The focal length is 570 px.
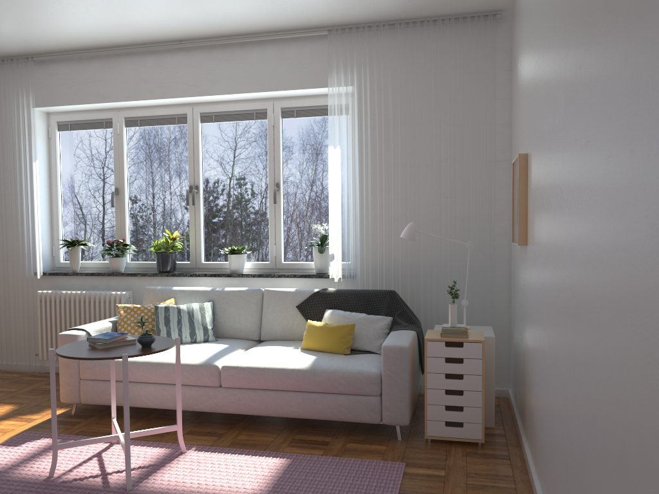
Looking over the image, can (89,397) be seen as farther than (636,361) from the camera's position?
Yes

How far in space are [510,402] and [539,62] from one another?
98.0 inches

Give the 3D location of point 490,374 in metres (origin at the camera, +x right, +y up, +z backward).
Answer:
(1.04, -0.76, -3.70)

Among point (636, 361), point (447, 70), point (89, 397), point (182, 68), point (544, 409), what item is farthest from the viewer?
point (182, 68)

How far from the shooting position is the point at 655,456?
1075mm

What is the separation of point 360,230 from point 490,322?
1223mm

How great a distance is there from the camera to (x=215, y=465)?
3130 millimetres

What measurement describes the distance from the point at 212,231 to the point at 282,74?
1.52 meters

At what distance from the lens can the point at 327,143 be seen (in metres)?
4.88

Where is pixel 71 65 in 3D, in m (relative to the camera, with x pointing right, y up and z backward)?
(-2.32, 1.72, -5.13)

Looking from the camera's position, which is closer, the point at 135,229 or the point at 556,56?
the point at 556,56

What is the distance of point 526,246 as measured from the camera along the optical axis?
10.9ft

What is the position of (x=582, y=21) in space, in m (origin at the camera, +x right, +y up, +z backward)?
(0.77, 0.72, -1.75)

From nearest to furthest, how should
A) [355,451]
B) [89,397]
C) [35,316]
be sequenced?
[355,451]
[89,397]
[35,316]

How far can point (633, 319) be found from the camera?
1215 mm

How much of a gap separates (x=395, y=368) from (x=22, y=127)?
4071 millimetres

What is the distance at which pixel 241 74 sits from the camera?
4.77 metres

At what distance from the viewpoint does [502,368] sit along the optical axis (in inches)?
173

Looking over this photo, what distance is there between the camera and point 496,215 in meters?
4.35

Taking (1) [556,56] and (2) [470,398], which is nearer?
(1) [556,56]

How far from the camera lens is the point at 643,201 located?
45.2 inches

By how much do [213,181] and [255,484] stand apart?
298 cm

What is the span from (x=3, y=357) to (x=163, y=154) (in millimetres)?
2436
